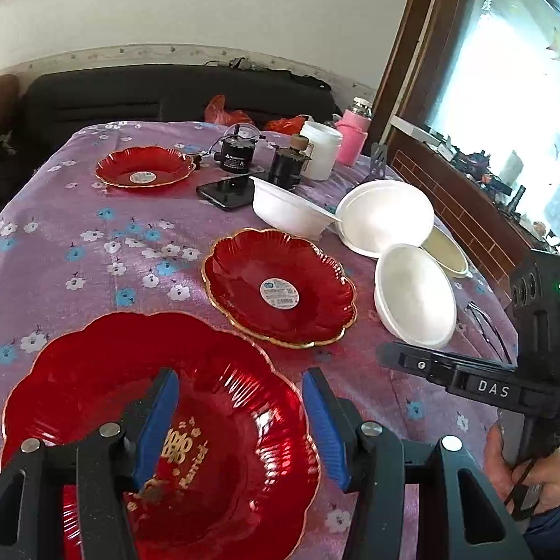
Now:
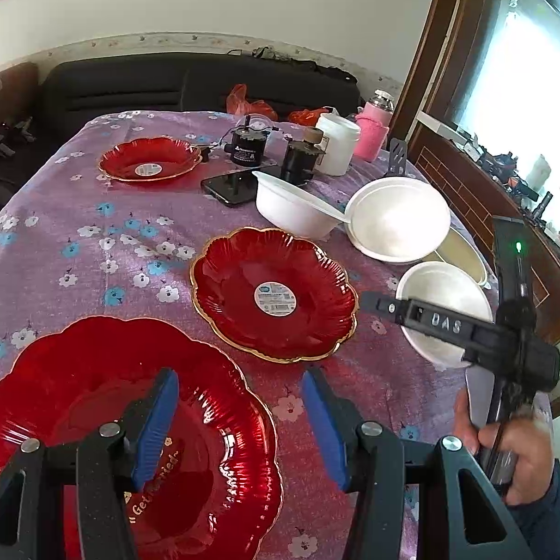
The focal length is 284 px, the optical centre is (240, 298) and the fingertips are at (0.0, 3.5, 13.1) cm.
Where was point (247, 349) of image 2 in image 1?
[264, 337]
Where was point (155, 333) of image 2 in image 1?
[179, 326]
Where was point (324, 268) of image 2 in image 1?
[322, 263]
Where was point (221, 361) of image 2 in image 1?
[245, 347]
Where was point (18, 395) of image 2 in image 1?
[38, 398]
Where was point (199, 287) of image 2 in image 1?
[212, 283]
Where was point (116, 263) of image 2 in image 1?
[124, 265]
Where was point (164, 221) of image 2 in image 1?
[166, 225]
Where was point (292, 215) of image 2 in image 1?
[289, 216]
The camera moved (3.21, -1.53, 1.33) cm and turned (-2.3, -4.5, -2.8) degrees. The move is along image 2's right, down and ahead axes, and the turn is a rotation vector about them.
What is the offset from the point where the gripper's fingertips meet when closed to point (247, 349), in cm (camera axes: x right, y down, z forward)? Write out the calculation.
Match in image 1: (264, 337)
Lens distortion: small
With the camera's turn undone = (264, 337) rotated by (2.3, 4.5, 2.8) degrees = (285, 327)
Parallax in x = 285 - 247 = 38 px
Pixels from centre = 285 - 240 = 45 px
Depth = (focal length * move right - pixels from centre * move ahead) / parallax = (284 * 3.21 - 45 * 1.33) / 38 = (911.64 - 59.85) / 38 = 851.79 / 38 = 22.4 cm
Right of the camera = (x - centre x) * depth / focal length = (247 - 240) * 22.4 / 284 = 0.6 cm
Down from the camera = (y - centre y) * depth / focal length = (349 - 298) * 22.4 / 284 = 4.0 cm
From the fingertips = (right, down, depth) - fingertips = (0.6, 4.0, 22.4) - (0.0, 3.5, 13.1) = (0.6, 0.5, 9.3) cm
Between the fingers? no
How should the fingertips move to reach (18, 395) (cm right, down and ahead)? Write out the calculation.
Match in image 1: (38, 398)
Lens distortion: too large to triangulate
Estimated depth: about 15.0 cm
Right of the camera: about -16.1 cm
Down from the camera: about 7.0 cm
From the fingertips = (right, down, depth) - fingertips = (-16.1, 7.0, 15.0) - (0.0, 3.5, 13.1) = (-16.1, 3.5, 1.9) cm
Between the fingers? no
